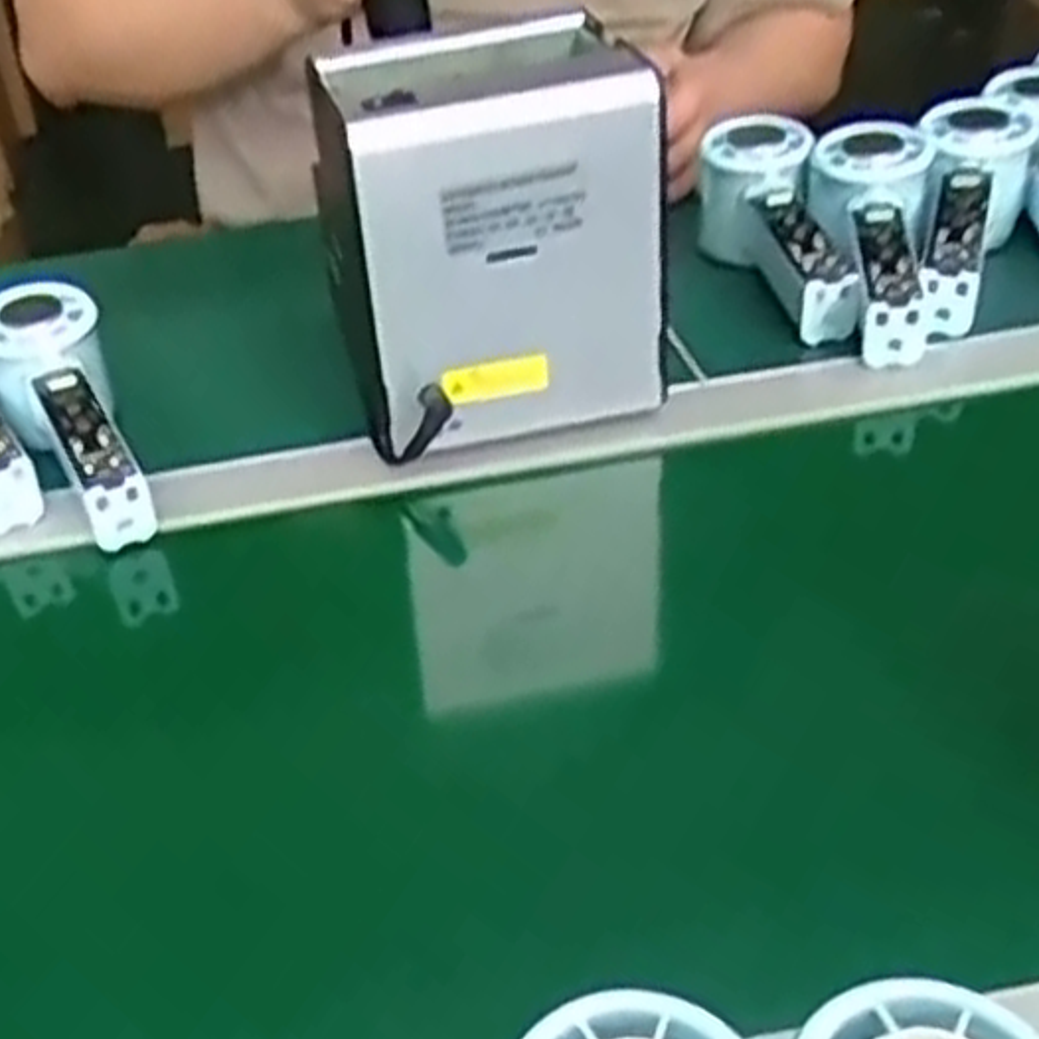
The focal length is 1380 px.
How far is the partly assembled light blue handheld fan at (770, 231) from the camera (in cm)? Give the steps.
Opposite edges: (735, 118), (809, 348)
Physical span ≈ 11.9 cm
Span in pixels = sqrt((809 - 735)^2 + (348 - 118)^2) = 242 px
Distance from the camera = focal length * physical span / span in pixels = 1380 * 11.9 / 242 = 67.9 cm
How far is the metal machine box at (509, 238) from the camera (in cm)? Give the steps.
Opposite edges: (489, 24), (489, 444)
Physical span ≈ 18.1 cm
Span in pixels = 444 - 24 = 420 px
Distance from the camera = focal length * physical span / span in pixels = 1380 * 18.1 / 420 = 59.5 cm
